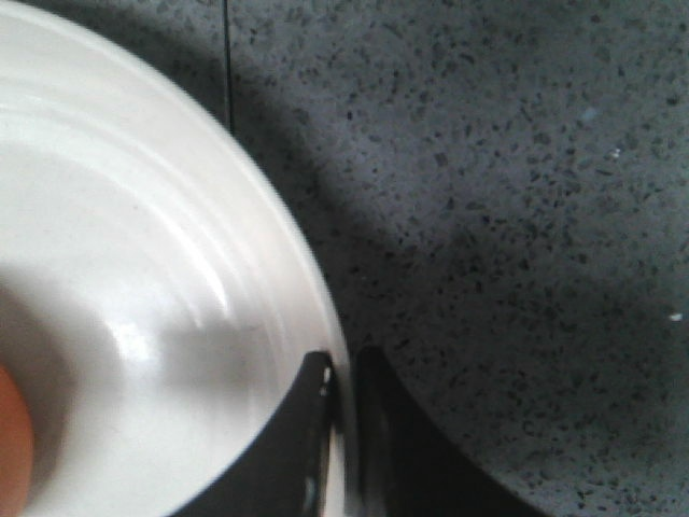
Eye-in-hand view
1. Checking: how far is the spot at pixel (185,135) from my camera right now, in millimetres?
Around 123 mm.
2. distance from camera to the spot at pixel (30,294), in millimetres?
Around 134 mm.
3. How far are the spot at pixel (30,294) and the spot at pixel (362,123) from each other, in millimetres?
Around 94 mm.
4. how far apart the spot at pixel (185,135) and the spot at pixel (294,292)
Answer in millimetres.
Around 44 mm.
